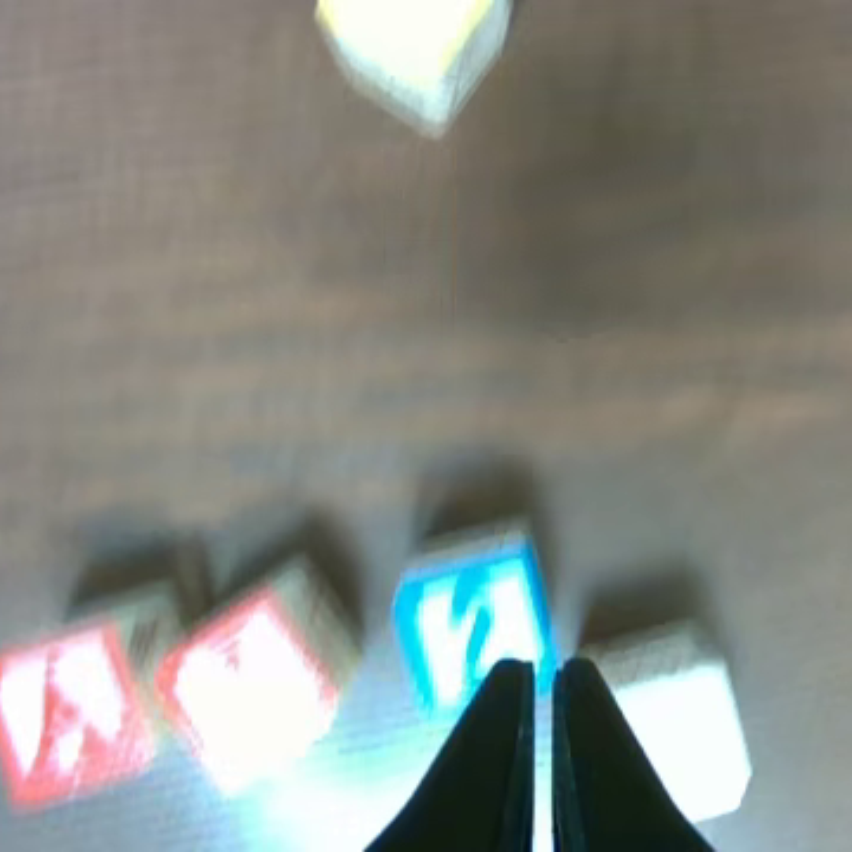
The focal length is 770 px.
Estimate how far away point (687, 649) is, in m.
0.192
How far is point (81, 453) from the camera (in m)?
0.187
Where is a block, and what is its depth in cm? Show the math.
Location: (472, 607)
Edges: (398, 636), (545, 602)
Size in pixels = √((545 - 398)² + (636 - 602)²) = 151 px
Real size ≈ 3.2 cm
Distance from the camera = focal length × real size / size in pixels = 770 × 3.2 / 151 = 16.3 cm
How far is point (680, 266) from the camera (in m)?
0.191
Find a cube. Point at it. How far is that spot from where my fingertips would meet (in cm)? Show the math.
Where the fingertips would meet: pixel (530, 698), depth ≈ 9.5 cm
Cube: pixel (256, 675), depth ≈ 16.0 cm
Forward = object depth - fingertip depth = 16.0 - 9.5 = 6.5 cm
Right of the fingertips ≈ -5.8 cm
Down from the fingertips ≈ 1.8 cm
Total distance = √(forward² + right² + down²) = √(6.5² + (-5.8)² + 1.8²) = 8.9 cm
